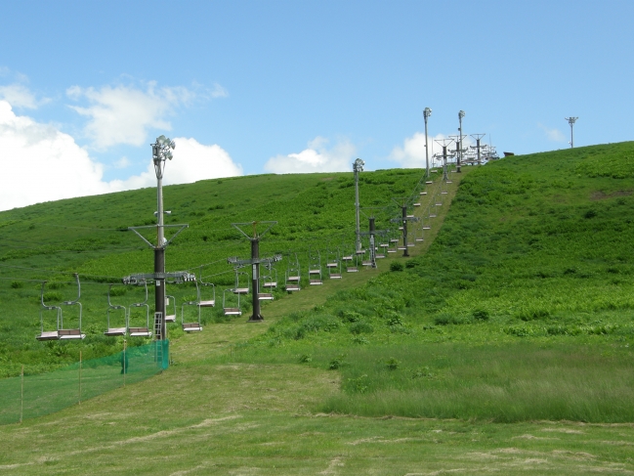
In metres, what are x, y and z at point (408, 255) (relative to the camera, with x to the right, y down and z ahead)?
(7.14, 1.37, 60.68)

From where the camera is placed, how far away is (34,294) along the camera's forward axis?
182 feet

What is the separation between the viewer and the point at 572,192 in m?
79.9

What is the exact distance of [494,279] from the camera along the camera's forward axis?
5206cm

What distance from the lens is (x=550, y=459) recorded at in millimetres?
13154

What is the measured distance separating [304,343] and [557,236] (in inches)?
1455

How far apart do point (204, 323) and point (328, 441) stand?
27.4m

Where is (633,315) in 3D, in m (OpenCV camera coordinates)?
(14.86, 3.62, 36.62)

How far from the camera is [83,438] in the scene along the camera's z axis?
1766cm

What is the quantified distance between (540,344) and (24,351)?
22.1m

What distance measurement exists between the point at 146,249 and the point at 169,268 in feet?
46.2

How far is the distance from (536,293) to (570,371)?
24.6m

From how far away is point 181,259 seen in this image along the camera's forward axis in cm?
6632

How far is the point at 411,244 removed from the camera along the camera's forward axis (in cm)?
6159

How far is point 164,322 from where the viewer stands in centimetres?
2857

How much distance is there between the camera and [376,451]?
14585 millimetres

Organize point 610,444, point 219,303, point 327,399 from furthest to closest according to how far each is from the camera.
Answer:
point 219,303 → point 327,399 → point 610,444

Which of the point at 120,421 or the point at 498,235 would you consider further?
the point at 498,235

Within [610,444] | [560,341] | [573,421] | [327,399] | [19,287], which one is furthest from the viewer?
[19,287]

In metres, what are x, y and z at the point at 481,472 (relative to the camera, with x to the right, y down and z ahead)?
(2.58, 3.69, 12.27)

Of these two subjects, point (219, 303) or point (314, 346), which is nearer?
point (314, 346)

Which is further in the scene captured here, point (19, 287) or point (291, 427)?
point (19, 287)

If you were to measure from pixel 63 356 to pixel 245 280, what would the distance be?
24.8 meters
